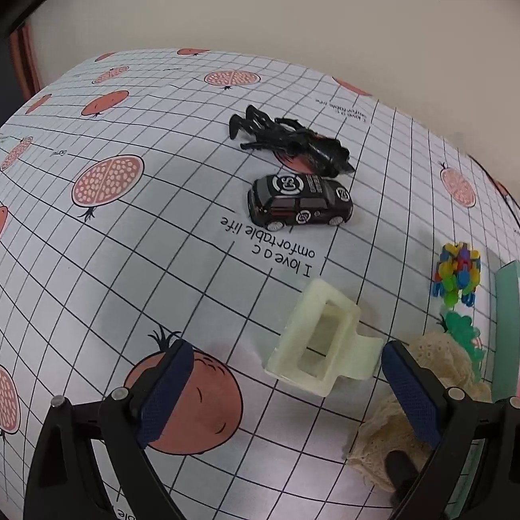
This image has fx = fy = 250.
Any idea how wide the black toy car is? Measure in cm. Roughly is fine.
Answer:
Roughly 3 cm.
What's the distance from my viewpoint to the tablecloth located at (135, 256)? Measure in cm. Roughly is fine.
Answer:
Roughly 14 cm.
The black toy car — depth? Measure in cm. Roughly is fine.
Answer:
Roughly 15 cm.
